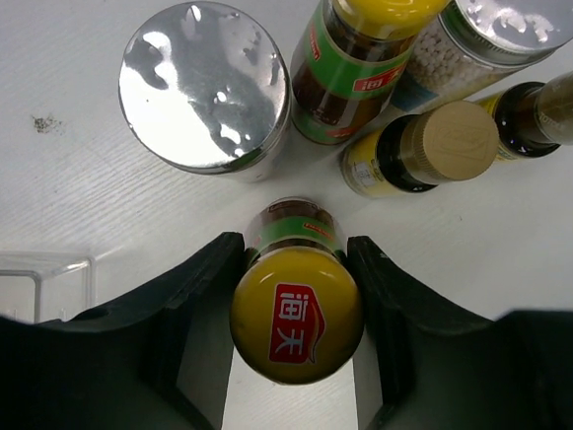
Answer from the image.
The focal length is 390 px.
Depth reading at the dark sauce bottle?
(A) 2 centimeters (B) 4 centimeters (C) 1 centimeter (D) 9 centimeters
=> (D)
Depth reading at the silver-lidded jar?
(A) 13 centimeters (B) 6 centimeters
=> (A)
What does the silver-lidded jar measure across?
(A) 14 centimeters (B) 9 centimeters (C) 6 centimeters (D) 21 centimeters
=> (C)
